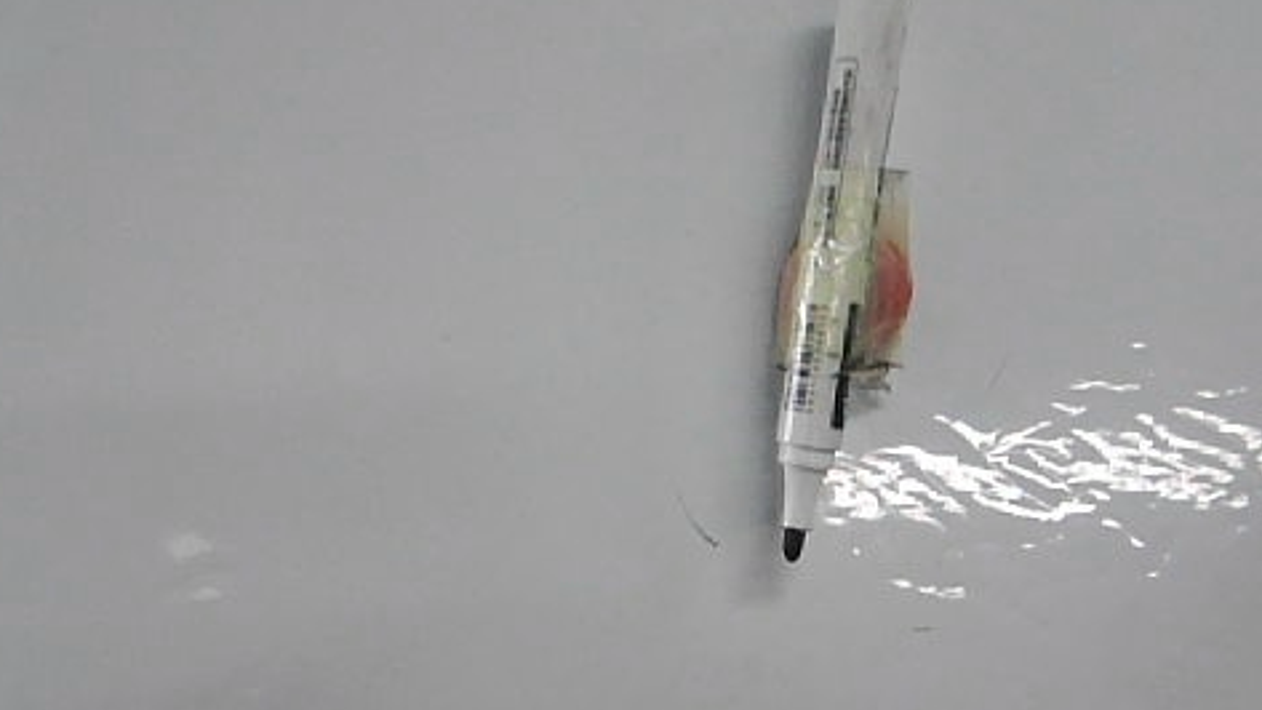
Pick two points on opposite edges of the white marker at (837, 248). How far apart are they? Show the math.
True size ≈ 1.6 cm
Edges: (796, 243), (870, 253)
Size in the image = √((870 − 796)² + (253 − 243)²) = 75 px
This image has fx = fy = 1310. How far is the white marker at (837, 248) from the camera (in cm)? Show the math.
Distance from the camera = focal length × true size / size in the image = 1310 × 1.6 / 75 = 27.9 cm
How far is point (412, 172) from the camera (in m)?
0.304
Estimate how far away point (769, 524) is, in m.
0.308
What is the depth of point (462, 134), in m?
0.304
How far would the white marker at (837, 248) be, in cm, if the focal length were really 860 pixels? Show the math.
Distance from the camera = focal length × true size / size in the image = 860 × 1.6 / 75 = 18.3 cm
